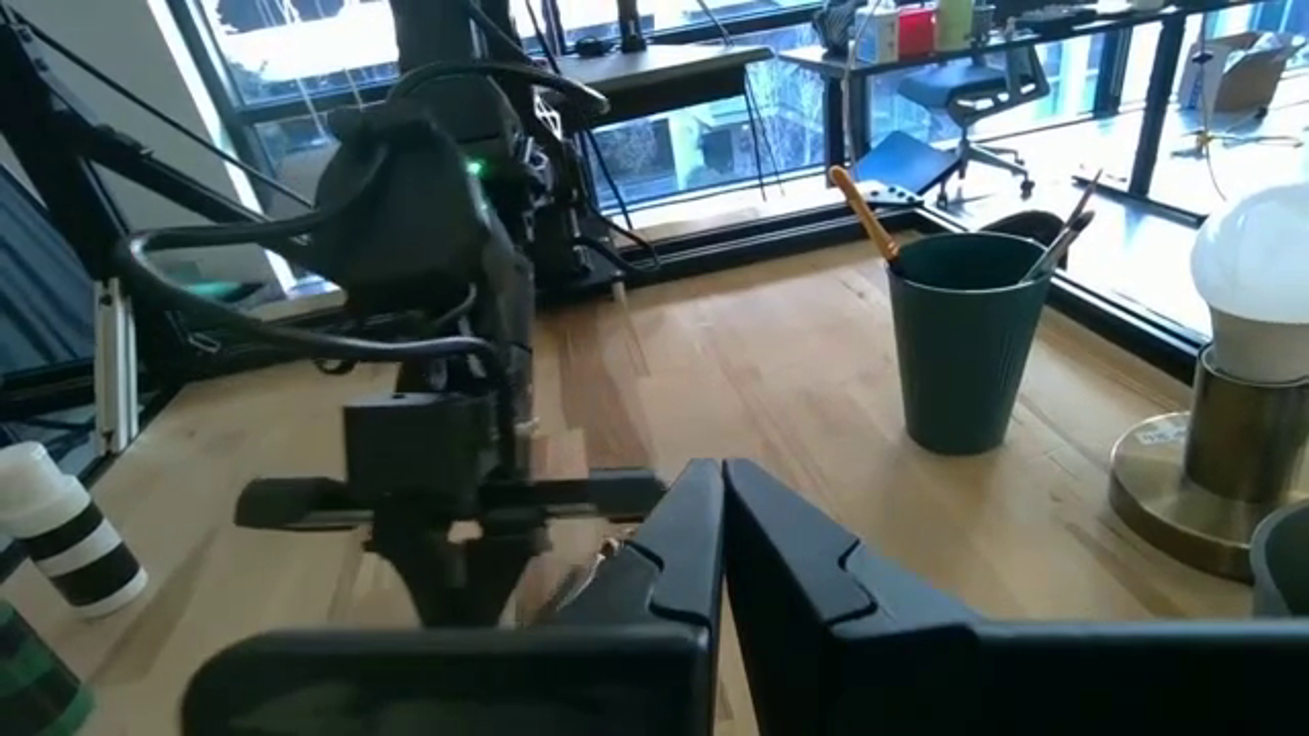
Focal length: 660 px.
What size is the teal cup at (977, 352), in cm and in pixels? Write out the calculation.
Actual span ≈ 12.0 cm
Opposite edges: (964, 234), (988, 447)
Span in the image = √((988 − 964)² + (447 − 234)²) = 214 px
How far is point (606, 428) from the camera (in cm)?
44.8
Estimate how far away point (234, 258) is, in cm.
320.9
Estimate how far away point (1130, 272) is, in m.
2.281
